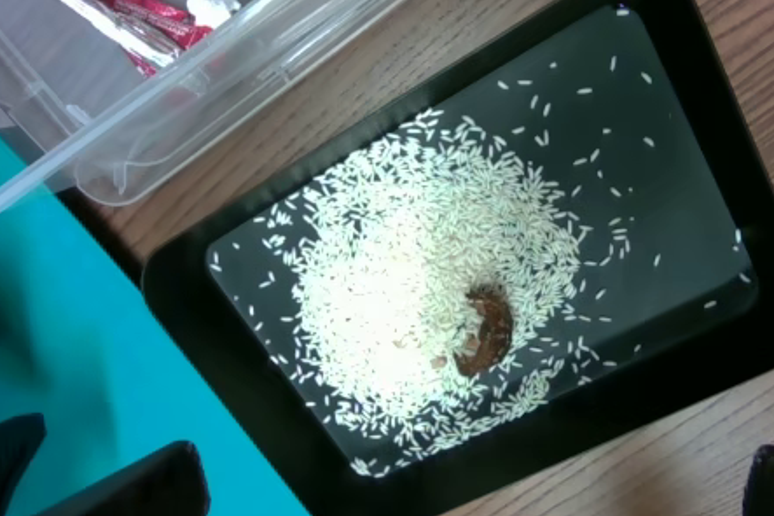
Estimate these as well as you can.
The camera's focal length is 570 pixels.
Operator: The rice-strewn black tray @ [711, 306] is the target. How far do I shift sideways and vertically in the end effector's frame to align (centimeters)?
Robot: Move 12.3 centimeters right and 6.9 centimeters down.
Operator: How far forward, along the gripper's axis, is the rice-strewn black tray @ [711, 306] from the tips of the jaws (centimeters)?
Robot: I'd say 18.6 centimeters.
